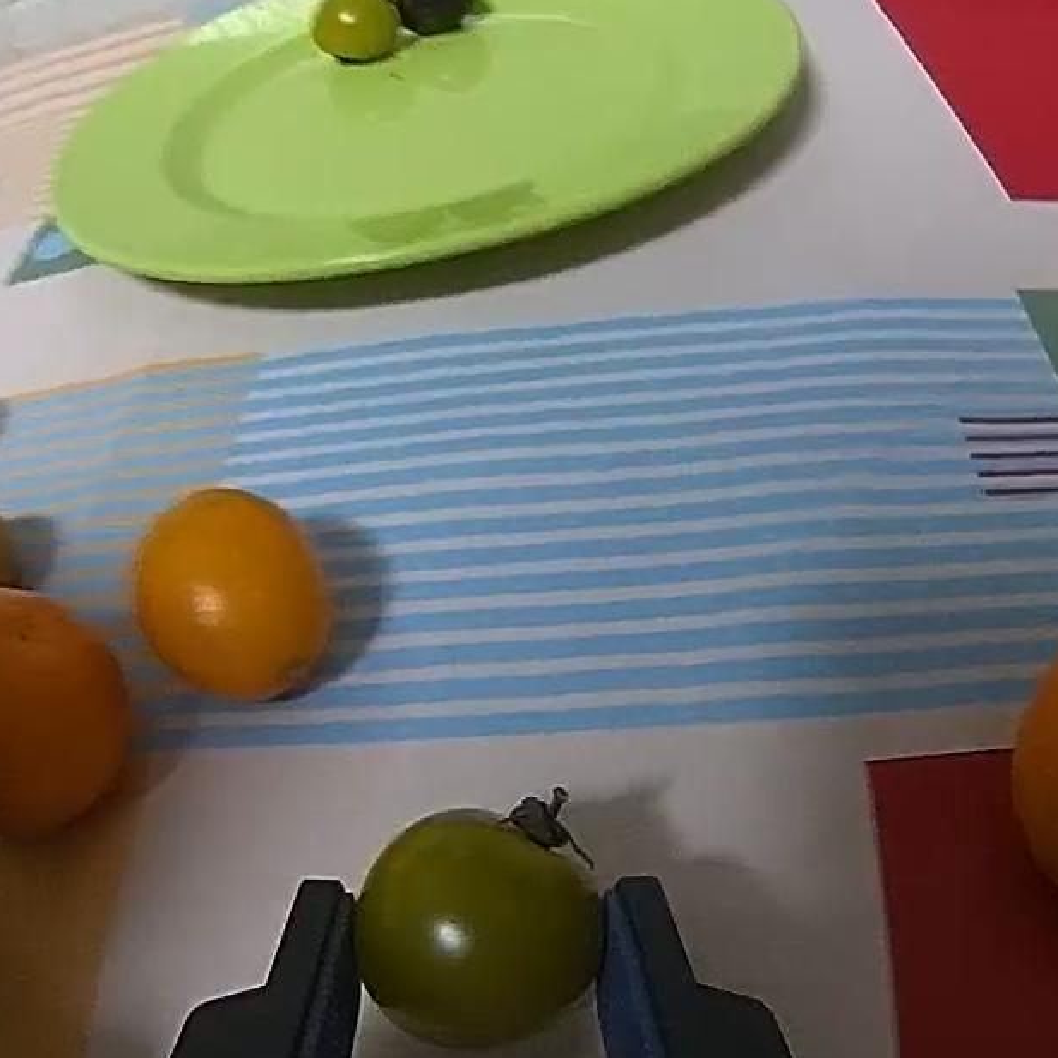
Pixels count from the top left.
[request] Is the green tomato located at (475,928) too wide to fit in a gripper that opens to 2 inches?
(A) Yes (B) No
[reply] B
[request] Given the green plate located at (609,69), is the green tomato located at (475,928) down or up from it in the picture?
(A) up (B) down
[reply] B
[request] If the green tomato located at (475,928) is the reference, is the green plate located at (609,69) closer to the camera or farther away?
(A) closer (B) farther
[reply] B
